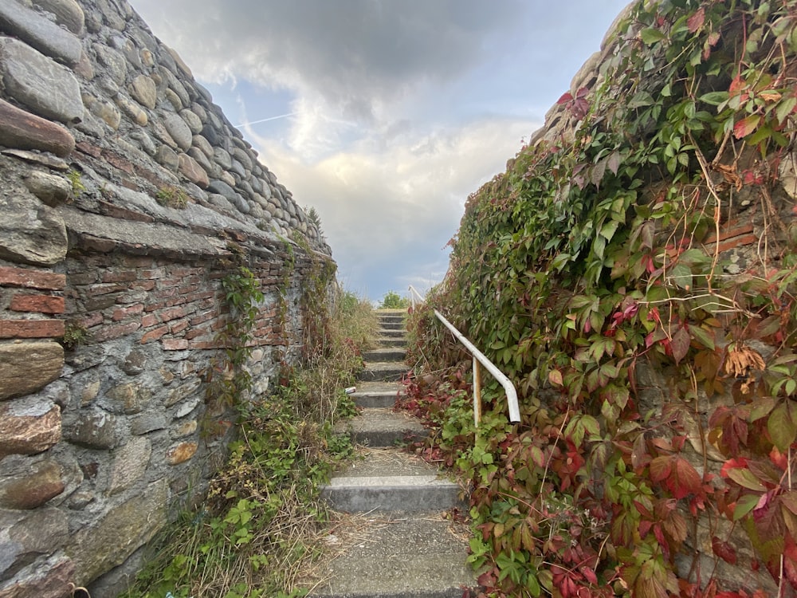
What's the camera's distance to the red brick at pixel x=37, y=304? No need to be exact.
~1.3 m
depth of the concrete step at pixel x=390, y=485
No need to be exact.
~2.3 m
